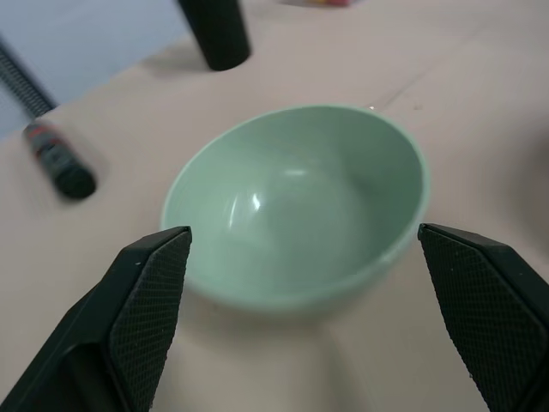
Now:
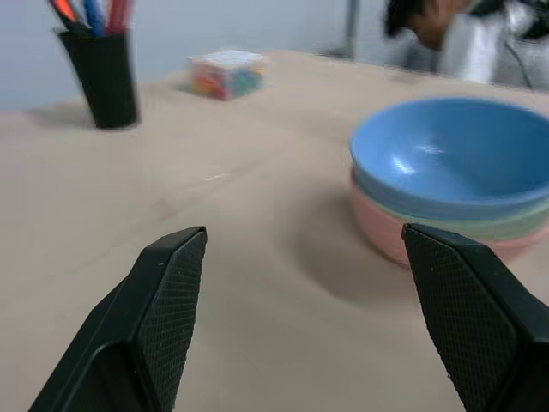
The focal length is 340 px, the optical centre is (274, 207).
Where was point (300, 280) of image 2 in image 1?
hidden
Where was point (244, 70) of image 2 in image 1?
out of view
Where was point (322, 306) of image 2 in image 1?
hidden
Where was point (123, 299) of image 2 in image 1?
on the gripper
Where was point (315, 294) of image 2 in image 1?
hidden
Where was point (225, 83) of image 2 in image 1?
out of view
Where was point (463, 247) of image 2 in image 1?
on the gripper
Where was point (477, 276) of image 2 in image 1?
on the gripper
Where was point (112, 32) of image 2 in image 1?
out of view
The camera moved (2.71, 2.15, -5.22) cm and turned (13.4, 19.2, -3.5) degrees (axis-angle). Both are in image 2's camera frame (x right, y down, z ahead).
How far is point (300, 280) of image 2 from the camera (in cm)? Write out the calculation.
In image 1: hidden, so can't triangulate
Depth by eye ≈ 23.9 cm
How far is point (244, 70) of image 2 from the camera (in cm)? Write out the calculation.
In image 1: out of view, so can't triangulate
Depth by eye ≈ 56.3 cm
